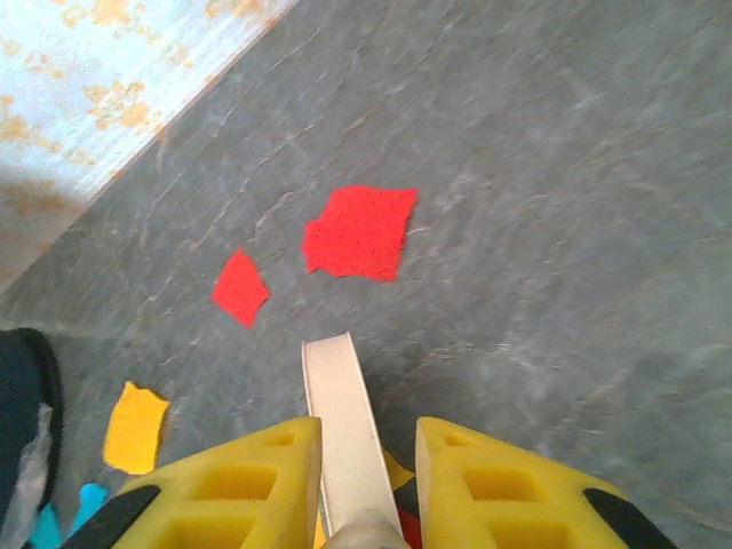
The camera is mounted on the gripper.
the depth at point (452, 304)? approx. 21.7 cm
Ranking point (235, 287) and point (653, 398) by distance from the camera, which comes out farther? point (235, 287)
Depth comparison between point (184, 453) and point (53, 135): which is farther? point (53, 135)
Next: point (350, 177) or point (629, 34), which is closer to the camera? point (629, 34)
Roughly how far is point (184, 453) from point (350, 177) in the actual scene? approx. 21.0 cm
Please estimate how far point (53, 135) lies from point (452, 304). approx. 37.0 cm
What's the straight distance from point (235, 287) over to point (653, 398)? approx. 24.2 cm
